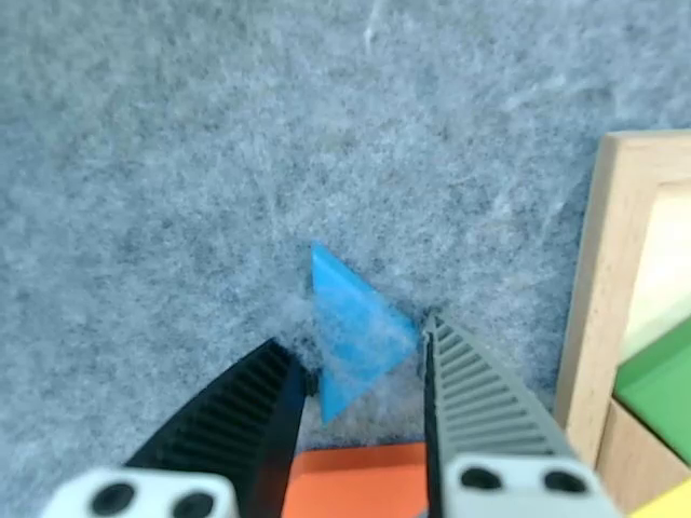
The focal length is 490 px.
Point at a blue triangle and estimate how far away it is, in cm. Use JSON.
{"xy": [365, 337], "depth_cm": 11.8}
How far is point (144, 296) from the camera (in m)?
0.119
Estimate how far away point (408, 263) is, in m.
0.113
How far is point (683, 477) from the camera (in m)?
0.127
